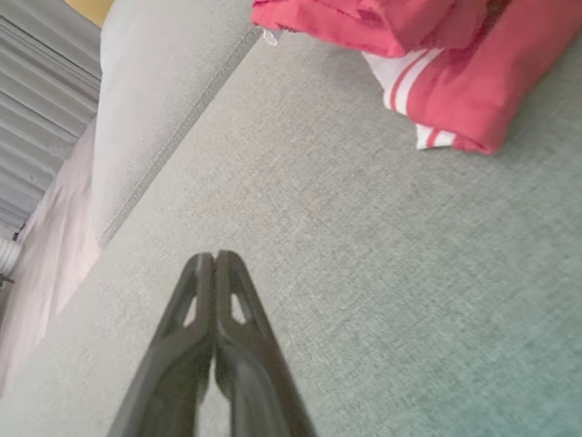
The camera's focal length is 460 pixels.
Question: What's the as-the-crow-flies distance from the surface at (x=513, y=229) to the surface at (x=521, y=18)? In cm, please.
Answer: roughly 6.4 cm

Question: What distance is there between the surface at (x=26, y=32) and the surface at (x=136, y=96)? In cm, please.
Answer: roughly 313.8 cm

Question: 7.3 cm: is the surface at (x=525, y=394) farther than that from the camera?
Answer: yes

Question: From the camera's point of view, which is nearer: the surface at (x=513, y=229) or the surface at (x=253, y=364)?
Answer: the surface at (x=253, y=364)

Question: Could you estimate how far the surface at (x=521, y=18) is from the camera? In cm, please.
Answer: roughly 15.2 cm

Question: Guess how far the surface at (x=136, y=96) is from the lens. In cm, please.
Answer: roughly 69.4 cm

Question: distance camera the surface at (x=26, y=32)
In cm, please.
Answer: roughly 307.2 cm

